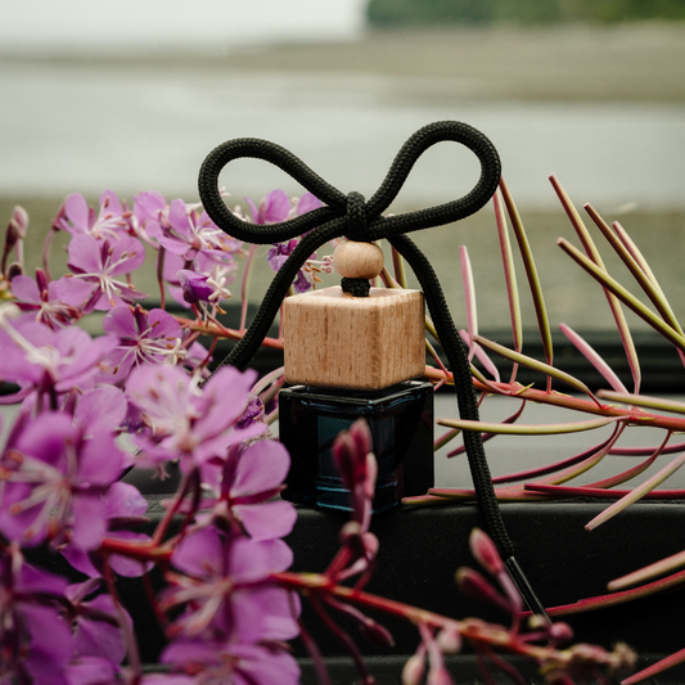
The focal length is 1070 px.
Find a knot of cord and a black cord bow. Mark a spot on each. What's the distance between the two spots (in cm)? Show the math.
Knot of cord: pixel (356, 217), depth: about 21.5 cm
Black cord bow: pixel (372, 229), depth: about 21.6 cm
Gap across the image: about 0.4 cm
Depth gap = 21.6 - 21.5 = 0.1 cm
Distance = sqrt(gap across the image^2 + depth gap^2) = sqrt(0.4^2 + 0.1^2) = 0.4 cm
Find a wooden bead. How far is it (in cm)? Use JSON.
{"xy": [357, 260], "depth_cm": 21.4}
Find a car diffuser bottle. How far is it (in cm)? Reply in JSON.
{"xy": [356, 382], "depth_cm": 21.2}
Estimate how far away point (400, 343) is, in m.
0.215
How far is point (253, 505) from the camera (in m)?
0.181
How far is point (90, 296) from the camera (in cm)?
23.1
